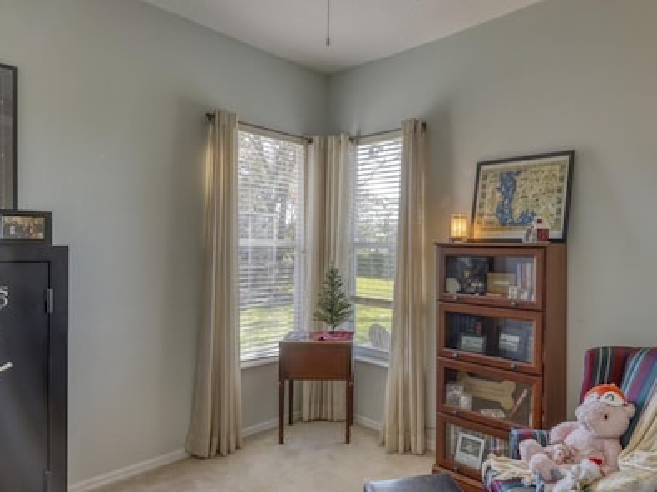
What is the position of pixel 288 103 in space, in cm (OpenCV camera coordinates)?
(-32, -117, 384)

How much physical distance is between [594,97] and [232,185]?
237 cm

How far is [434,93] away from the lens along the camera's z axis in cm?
333

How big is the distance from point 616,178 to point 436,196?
119 centimetres

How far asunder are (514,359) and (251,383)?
6.57 ft

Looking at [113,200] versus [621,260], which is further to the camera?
[113,200]

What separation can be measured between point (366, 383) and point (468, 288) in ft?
4.56

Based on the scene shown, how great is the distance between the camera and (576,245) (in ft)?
8.59

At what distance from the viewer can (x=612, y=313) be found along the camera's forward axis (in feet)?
8.10

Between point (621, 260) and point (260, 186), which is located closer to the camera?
point (621, 260)

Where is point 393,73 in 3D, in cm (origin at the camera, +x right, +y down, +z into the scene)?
(52, -135, 361)

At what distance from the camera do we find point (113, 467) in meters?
2.93

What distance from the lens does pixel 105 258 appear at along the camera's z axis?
9.47 ft

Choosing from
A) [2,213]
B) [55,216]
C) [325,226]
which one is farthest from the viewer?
[325,226]

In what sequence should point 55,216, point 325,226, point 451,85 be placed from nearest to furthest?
1. point 55,216
2. point 451,85
3. point 325,226

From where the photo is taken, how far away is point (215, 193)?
3.25 m

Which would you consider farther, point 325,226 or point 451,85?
point 325,226

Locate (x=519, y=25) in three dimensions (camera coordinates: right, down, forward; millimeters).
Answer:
(1227, -1408, 2874)

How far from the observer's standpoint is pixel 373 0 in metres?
2.84

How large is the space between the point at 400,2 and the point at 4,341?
2.81 m

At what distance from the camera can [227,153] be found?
3289 millimetres

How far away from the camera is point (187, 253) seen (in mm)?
3258

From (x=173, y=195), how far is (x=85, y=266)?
70cm
